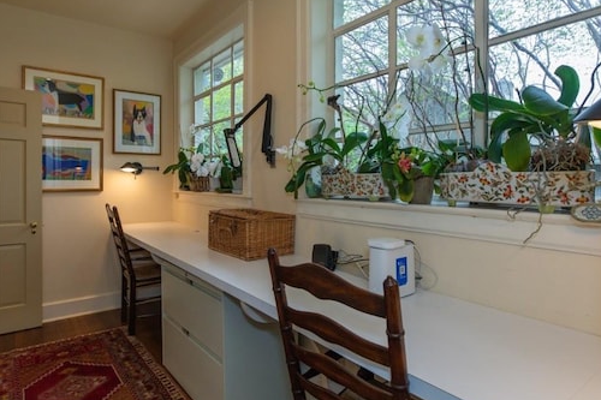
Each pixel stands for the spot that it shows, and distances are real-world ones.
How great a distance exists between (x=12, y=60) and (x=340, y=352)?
3.51 meters

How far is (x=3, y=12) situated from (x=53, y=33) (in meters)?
0.36

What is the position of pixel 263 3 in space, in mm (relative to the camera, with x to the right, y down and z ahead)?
(-242, -1291, 2494)

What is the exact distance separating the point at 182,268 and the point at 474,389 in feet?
5.17

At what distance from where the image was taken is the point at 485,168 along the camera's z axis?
1370mm

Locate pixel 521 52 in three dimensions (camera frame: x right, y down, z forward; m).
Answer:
(0.83, -0.56, 1.49)

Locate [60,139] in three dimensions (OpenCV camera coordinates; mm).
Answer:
(-2070, -520, 3258)

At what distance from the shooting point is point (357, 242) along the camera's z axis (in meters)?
1.88

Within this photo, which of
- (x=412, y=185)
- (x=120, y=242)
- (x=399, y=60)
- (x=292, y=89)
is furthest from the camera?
(x=120, y=242)

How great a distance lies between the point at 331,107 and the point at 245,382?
149 centimetres

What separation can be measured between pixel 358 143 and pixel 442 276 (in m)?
0.73

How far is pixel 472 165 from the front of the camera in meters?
1.46

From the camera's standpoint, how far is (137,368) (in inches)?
96.7

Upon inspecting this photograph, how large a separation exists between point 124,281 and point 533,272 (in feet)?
10.2

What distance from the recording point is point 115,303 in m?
3.62

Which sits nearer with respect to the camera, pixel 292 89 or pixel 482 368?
pixel 482 368

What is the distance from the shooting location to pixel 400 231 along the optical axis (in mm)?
1680

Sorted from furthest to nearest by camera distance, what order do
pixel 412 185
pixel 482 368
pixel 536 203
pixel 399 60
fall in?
pixel 399 60 → pixel 412 185 → pixel 536 203 → pixel 482 368

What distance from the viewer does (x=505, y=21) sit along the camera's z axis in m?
1.53

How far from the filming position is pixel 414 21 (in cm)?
183

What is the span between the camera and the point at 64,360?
8.37 feet

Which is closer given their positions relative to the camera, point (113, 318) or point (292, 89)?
point (292, 89)

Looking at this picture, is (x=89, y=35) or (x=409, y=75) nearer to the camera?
(x=409, y=75)
